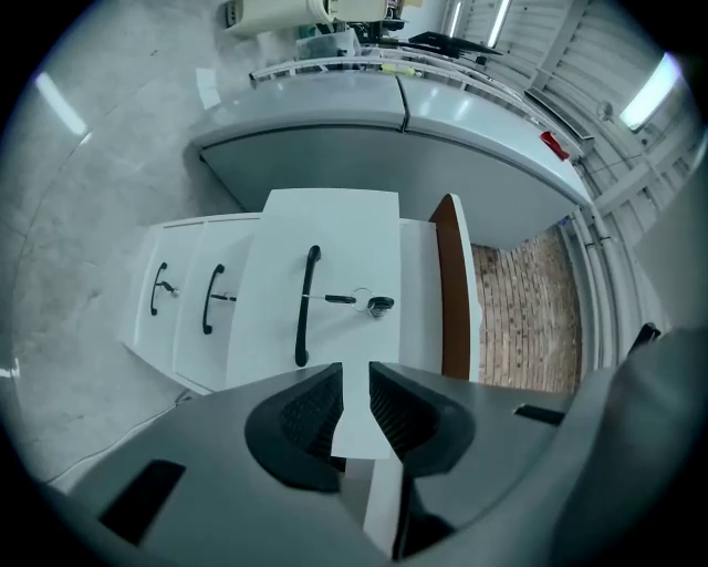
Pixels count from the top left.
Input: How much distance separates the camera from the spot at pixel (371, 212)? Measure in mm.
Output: Around 198 mm
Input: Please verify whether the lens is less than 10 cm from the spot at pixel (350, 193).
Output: No
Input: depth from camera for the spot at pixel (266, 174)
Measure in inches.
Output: Around 19.7 in
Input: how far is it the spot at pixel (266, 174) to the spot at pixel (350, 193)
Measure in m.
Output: Around 0.507 m
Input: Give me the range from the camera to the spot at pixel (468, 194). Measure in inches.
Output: Around 19.4 in
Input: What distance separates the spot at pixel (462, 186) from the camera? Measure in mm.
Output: Around 469 mm
